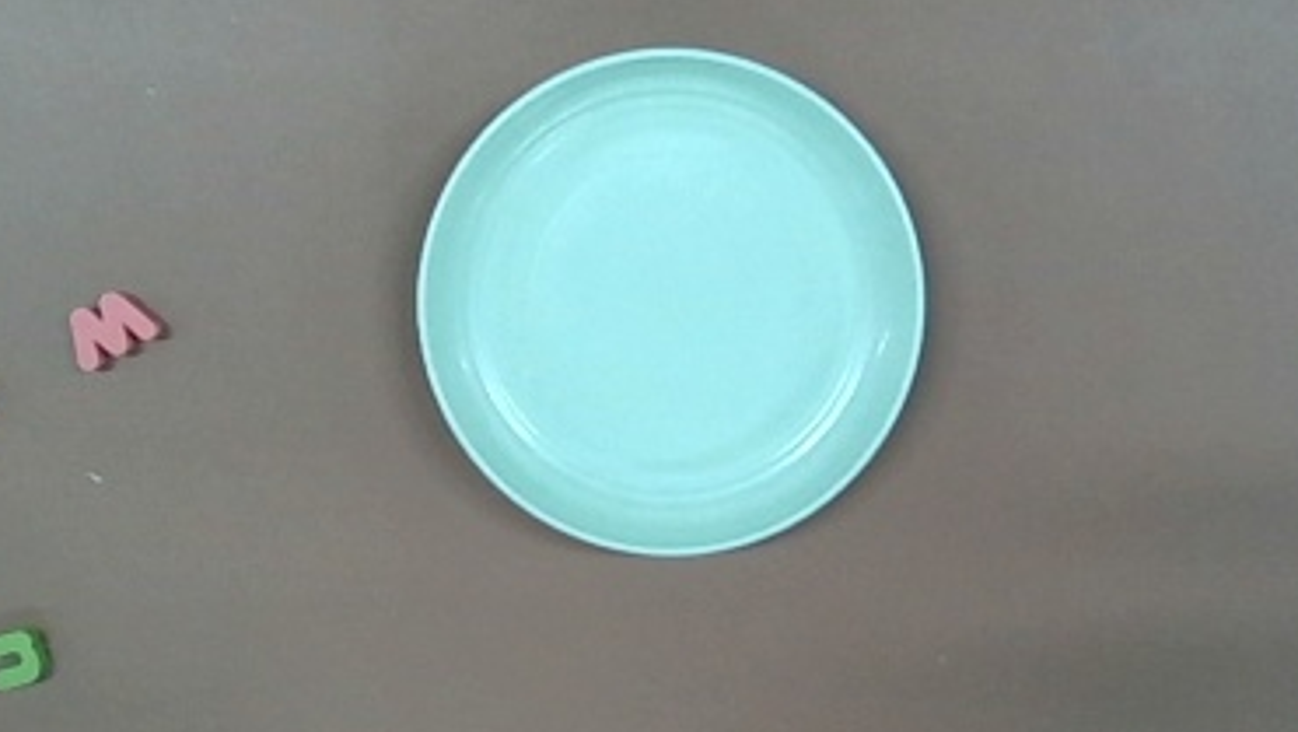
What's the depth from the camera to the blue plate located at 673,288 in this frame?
Close to 55.1 cm.

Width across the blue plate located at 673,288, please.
19.9 cm wide.

